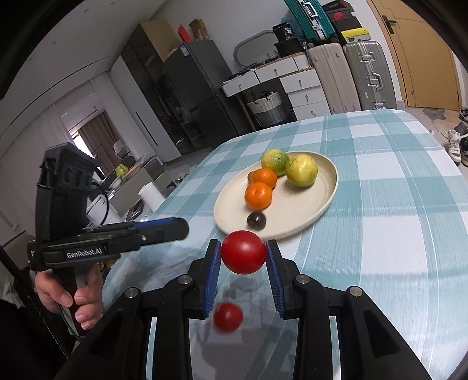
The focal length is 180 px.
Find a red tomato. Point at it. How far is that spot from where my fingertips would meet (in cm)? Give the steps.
Where the fingertips would meet: at (244, 252), depth ≈ 12.9 cm
Red tomato: at (243, 251), depth ≈ 11.1 cm
Forward = object depth − fingertip depth = 11.1 − 12.9 = -1.8 cm
Right of the fingertips ≈ 0.0 cm
Down from the fingertips ≈ -0.6 cm
Distance = √(forward² + right² + down²) = √((-1.8)² + 0.0² + (-0.6)²) = 1.9 cm
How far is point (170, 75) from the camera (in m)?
1.73
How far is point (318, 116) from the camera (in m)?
1.44
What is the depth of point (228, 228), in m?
0.25
